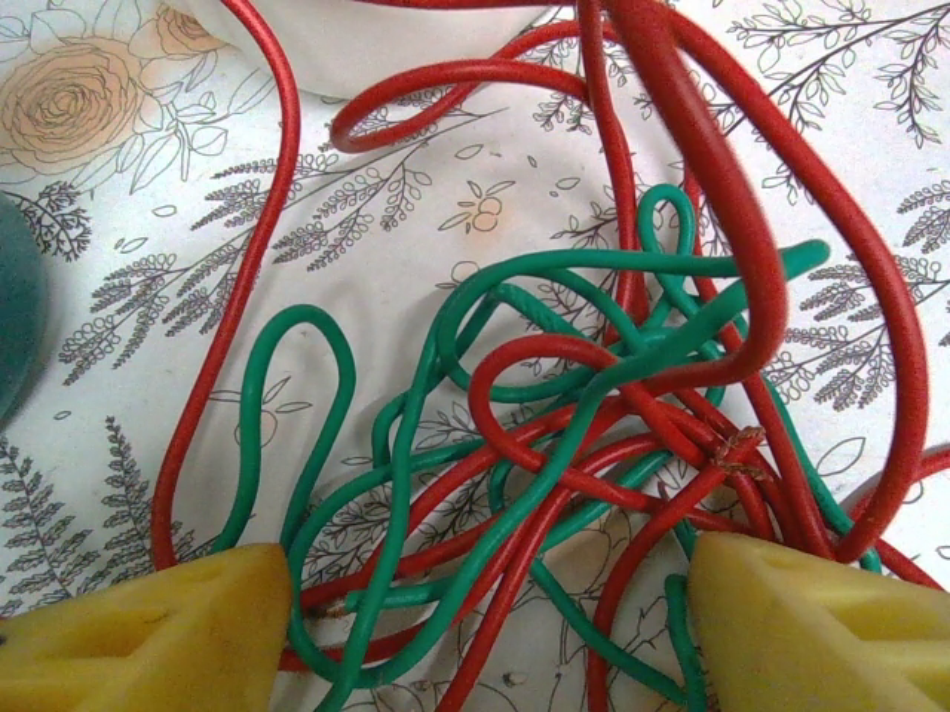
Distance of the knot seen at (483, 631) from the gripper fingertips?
0.009 meters in a straight line.
